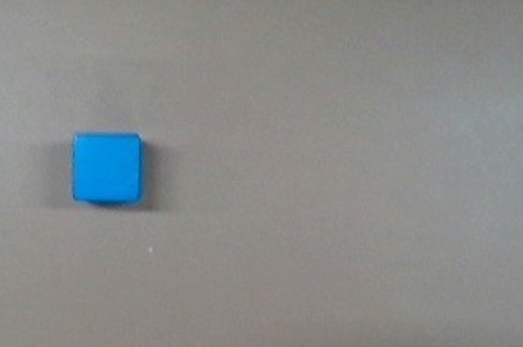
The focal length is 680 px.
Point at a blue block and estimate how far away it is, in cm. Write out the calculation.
Position in the image: (106, 157)
Opposite edges: (73, 169), (141, 169)
Apparent size = 141 − 73 = 68 px
Real size ≈ 5.0 cm
Depth = focal length × real size / apparent size = 680 × 5.0 / 68 = 50.0 cm
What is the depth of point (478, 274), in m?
0.552
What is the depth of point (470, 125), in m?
0.541
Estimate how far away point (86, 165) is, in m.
0.494
